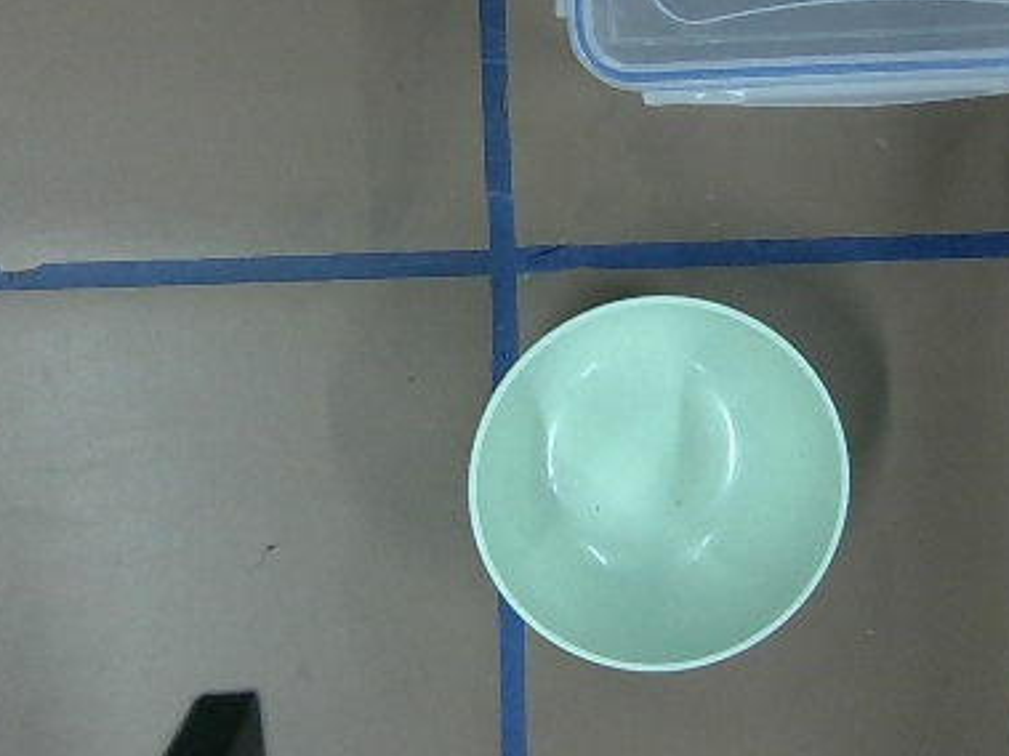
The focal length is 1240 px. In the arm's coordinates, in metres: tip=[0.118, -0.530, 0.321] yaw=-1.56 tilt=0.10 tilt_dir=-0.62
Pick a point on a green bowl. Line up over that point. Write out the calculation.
Green bowl: pixel (661, 453)
Where the gripper would land: (530, 398)
Offset right in the picture ≈ 0.051 m
Offset up in the picture ≈ -0.026 m
Picture right, in the arm's axes = (cos(yaw), sin(yaw)) = (cos(-1.56), sin(-1.56)) = (0.011, -1.000)
Picture up, in the arm's axes = (-sin(yaw), cos(yaw)) = (1.000, 0.011)
Move = offset right × picture right + offset up × picture up = 0.051 × (0.011, -1.000) + (-0.026) × (1.000, 0.011) = (-0.025, -0.051) m
Goal = tip + move = (0.118, -0.530) + (-0.025, -0.051) = (0.093, -0.581) m
Length of the move = √((-0.025)² + (-0.051)²) = 0.057 m
Lined up before moving (within 0.02 m)? 0.057 ≥ 0.02, so no
